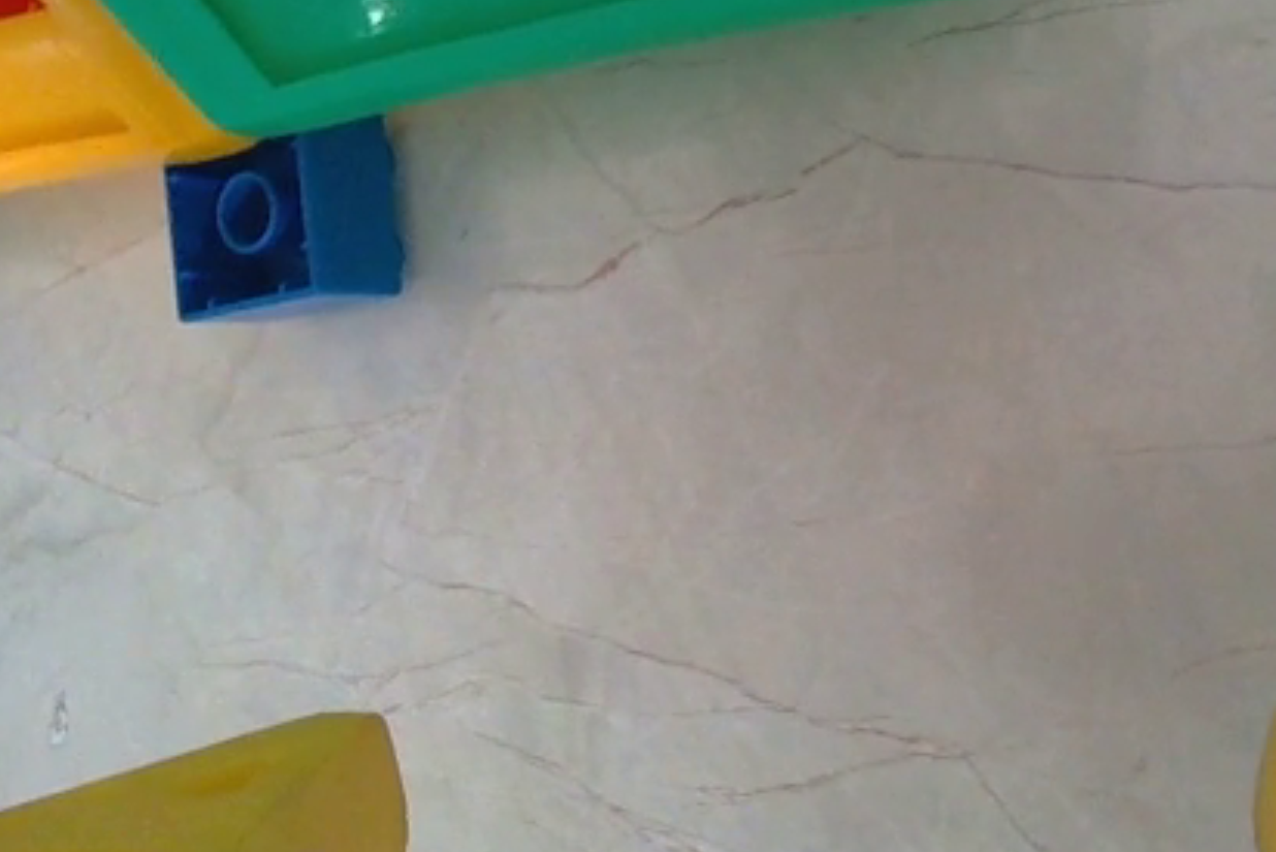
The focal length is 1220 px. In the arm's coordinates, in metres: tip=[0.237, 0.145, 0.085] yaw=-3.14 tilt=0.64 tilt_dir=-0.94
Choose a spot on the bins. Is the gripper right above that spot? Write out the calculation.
Bins: at (295, 57)
Where the gripper would land: (1049, 601)
Gap right in the image ≈ -0.092 m
Gap up in the image ≈ 0.073 m
Image right, in the arm's axes = (cos(yaw), sin(yaw)) = (cos(-3.14), sin(-3.14)) = (-1.000, -0.002)
Image up, in the arm's axes = (-sin(yaw), cos(yaw)) = (0.002, -1.000)
Move = gap right · image right + gap up · image up = -0.092 · (-1.000, -0.002) + 0.073 · (0.002, -1.000) = (0.092, -0.073) m
Goal = tip + move = (0.237, 0.145) + (0.092, -0.073) = (0.329, 0.072) m
Length of the move = √(0.092² + (-0.073)²) = 0.117 m
Lined up (within 0.02 m)? 0.117 ≥ 0.02, so no
